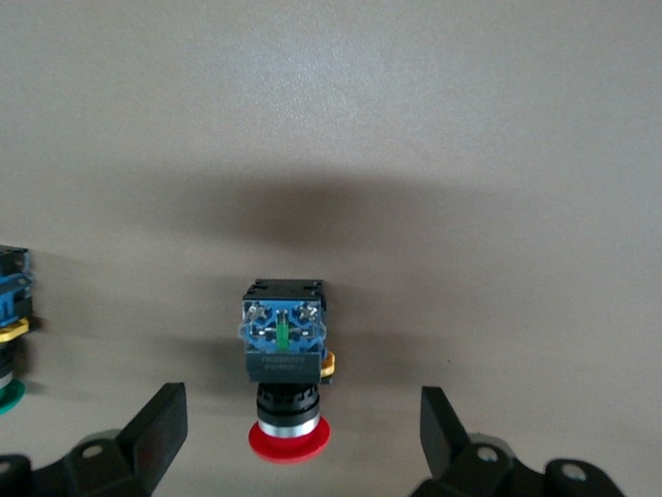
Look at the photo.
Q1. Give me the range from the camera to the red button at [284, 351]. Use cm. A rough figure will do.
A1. Estimated at 17 cm.

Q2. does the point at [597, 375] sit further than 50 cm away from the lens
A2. no

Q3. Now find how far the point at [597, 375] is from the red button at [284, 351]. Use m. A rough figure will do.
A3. Approximately 0.16 m.

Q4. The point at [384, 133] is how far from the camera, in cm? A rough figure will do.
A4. Around 17 cm.

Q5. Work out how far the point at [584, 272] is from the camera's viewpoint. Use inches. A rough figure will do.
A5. It's roughly 7 in from the lens.

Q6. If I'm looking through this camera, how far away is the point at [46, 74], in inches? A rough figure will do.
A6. About 6 in from the camera.

